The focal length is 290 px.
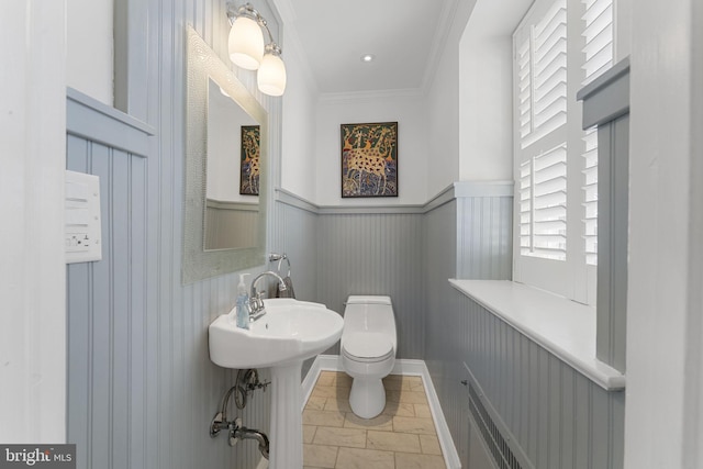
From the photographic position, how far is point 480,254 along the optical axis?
1488mm

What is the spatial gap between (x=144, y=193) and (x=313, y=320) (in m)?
0.83

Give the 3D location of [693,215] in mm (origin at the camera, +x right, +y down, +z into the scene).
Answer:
(372, -20, 311)

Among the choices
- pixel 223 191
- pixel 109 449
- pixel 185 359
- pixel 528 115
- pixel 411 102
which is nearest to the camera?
pixel 109 449

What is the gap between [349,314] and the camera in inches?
87.3

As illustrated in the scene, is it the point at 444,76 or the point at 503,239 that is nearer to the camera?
the point at 503,239

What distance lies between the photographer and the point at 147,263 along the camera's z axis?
2.43 ft

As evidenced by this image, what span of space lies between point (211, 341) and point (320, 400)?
1331 millimetres

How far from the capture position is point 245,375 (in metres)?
1.20

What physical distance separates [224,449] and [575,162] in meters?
1.70

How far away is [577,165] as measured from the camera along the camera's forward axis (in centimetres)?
102

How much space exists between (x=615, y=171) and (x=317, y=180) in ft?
7.20

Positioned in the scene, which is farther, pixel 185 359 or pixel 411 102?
pixel 411 102

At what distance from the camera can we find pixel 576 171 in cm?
102

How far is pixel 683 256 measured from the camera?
1.04ft

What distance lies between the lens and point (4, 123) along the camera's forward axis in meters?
0.29

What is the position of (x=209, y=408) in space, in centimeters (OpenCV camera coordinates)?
(-50, 61, 101)

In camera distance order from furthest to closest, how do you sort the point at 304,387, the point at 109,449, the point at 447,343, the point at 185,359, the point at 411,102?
the point at 411,102 → the point at 304,387 → the point at 447,343 → the point at 185,359 → the point at 109,449

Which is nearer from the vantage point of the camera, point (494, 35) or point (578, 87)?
point (578, 87)

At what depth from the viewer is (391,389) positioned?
2180 millimetres

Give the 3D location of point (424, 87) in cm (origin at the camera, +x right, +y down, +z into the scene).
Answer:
(60, -120, 234)

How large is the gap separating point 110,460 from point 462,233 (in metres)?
1.49

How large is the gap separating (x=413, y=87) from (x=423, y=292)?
173 centimetres
